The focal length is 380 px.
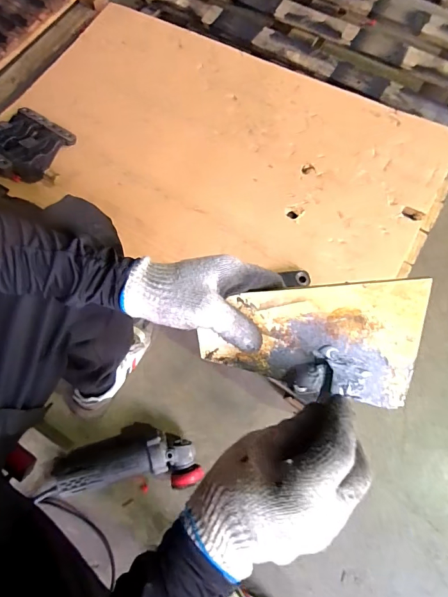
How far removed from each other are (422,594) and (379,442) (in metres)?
0.230

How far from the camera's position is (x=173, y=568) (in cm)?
28.9

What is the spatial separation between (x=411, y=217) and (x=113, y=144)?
2.143ft

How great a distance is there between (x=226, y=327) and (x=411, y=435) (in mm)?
638

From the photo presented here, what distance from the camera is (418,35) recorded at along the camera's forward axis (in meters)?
0.970

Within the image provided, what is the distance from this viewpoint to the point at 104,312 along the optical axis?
0.475 meters

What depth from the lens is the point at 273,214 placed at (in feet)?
2.582

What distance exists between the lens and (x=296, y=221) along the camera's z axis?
78.8 cm

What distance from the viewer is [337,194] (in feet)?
2.630

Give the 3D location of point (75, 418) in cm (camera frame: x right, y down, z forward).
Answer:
(-30.3, 23.6, 74.8)

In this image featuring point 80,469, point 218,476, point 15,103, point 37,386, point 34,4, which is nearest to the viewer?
point 218,476

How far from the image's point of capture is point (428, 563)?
2.454 ft

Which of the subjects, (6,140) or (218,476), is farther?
(6,140)

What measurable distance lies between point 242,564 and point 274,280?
221mm

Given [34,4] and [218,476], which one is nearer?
[218,476]

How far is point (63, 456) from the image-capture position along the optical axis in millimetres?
731

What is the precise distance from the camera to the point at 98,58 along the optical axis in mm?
876

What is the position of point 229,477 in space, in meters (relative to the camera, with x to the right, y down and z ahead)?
(0.001, 0.132, 0.302)

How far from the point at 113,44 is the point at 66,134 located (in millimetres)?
338

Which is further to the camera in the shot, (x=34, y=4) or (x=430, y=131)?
(x=34, y=4)

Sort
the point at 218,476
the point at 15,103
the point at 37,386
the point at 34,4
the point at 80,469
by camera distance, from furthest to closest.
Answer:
the point at 34,4
the point at 15,103
the point at 80,469
the point at 37,386
the point at 218,476

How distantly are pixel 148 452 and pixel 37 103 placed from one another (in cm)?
81.0

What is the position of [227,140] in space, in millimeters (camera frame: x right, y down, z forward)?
(3, -365, 833)
